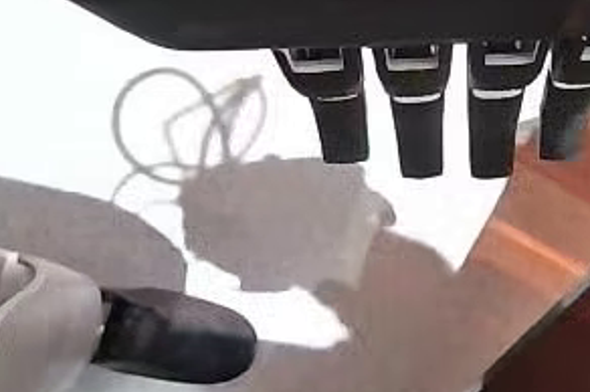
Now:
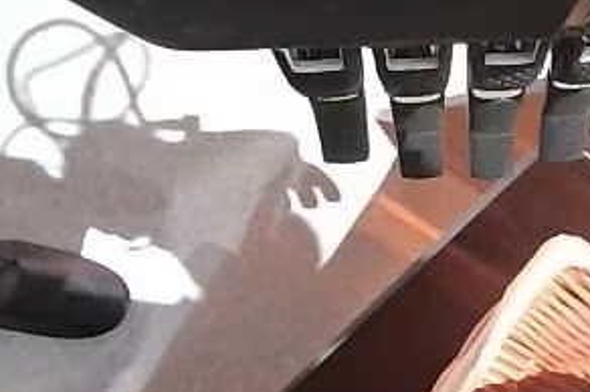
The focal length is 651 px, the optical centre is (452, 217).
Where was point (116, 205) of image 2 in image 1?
[234, 247]
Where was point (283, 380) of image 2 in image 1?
out of view
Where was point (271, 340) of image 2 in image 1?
[396, 377]
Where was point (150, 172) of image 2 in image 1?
[263, 213]
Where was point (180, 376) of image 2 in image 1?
out of view
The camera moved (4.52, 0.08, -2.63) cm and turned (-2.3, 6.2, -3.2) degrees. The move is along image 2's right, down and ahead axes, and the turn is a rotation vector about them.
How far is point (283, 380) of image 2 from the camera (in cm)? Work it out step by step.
Same point in image 1: out of view, so can't triangulate
Estimated depth: about 57.8 cm
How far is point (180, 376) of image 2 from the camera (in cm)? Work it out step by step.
Same point in image 1: out of view, so can't triangulate
Estimated depth: about 53.8 cm
